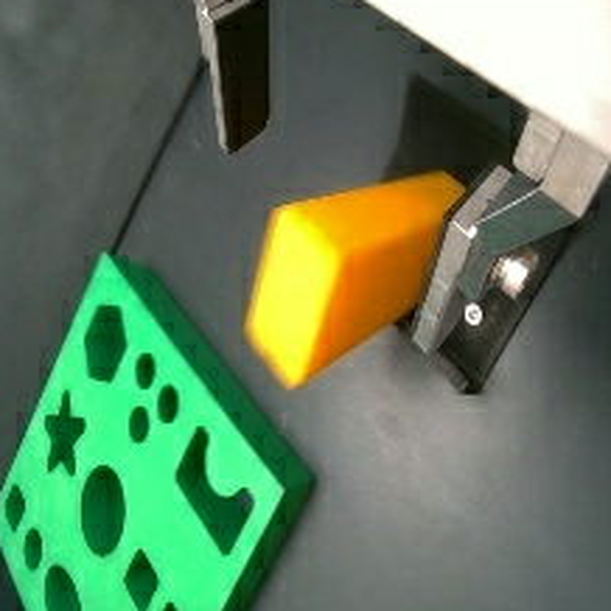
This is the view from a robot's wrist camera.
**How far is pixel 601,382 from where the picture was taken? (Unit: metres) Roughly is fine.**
0.26 m from the camera.

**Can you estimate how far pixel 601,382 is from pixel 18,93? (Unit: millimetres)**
approx 482 mm

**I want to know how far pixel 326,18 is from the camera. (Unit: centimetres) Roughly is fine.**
Close to 37 cm.

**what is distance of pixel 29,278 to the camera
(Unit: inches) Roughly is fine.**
Looks like 17 in.

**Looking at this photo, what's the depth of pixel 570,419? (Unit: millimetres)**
The camera is 261 mm from pixel 570,419.

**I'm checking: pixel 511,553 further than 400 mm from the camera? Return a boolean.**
false

